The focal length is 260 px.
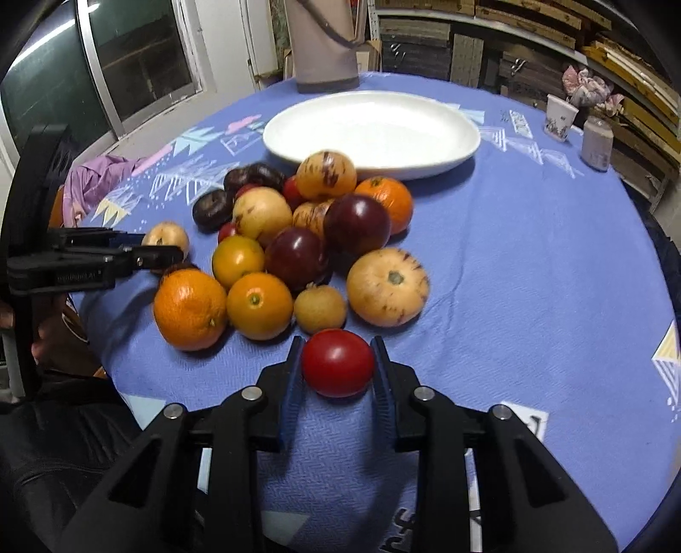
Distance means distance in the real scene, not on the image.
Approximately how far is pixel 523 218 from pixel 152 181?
491 mm

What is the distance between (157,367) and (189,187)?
0.24 meters

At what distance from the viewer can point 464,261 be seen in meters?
0.17

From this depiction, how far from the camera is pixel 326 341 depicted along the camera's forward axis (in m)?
0.11

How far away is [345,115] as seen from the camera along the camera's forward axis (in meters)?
0.34

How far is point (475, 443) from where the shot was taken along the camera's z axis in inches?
2.39

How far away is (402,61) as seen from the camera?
103.4cm

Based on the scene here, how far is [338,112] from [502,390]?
396 mm

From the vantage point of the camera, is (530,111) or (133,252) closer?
(133,252)

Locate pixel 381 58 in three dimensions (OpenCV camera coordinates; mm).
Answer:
(251, -1252, 1061)

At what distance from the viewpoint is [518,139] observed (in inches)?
11.95

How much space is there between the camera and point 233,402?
0.07m

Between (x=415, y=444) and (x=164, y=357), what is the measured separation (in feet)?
0.53

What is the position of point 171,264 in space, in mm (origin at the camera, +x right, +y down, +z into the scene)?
(-124, -12, 169)

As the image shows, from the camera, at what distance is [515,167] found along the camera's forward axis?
24.7 centimetres

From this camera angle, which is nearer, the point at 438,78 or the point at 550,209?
the point at 550,209

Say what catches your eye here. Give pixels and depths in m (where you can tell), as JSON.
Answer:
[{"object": "red tomato", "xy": [337, 363], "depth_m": 0.100}, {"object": "small cup", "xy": [560, 117]}, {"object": "jar", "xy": [597, 143]}, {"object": "purple cloth", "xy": [98, 179]}]

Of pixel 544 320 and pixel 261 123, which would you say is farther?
pixel 261 123
